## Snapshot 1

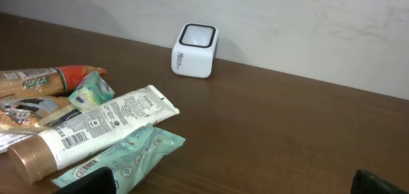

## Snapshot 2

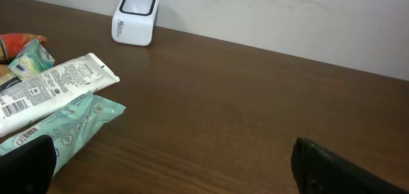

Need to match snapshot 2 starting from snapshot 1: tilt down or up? Down.
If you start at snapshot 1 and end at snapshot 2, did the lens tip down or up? Down.
